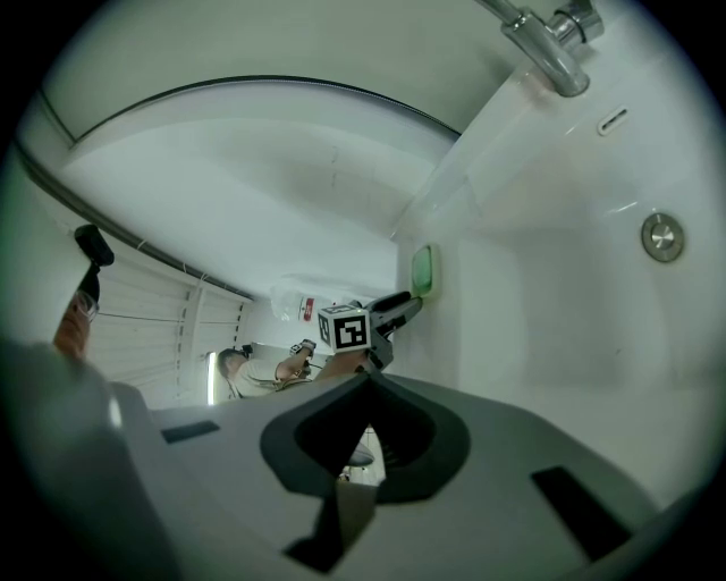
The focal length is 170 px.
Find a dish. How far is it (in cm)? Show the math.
Position in the image: (421, 271)
Endpoints: (425, 245), (425, 299)
Apparent span = 299 - 245 = 54 px
Real span ≈ 11.7 cm
Distance = focal length * real span / apparent span = 170 * 11.7 / 54 = 36.8 cm
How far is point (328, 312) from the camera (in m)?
0.275
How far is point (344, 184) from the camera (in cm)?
34.9
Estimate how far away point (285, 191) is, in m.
0.376
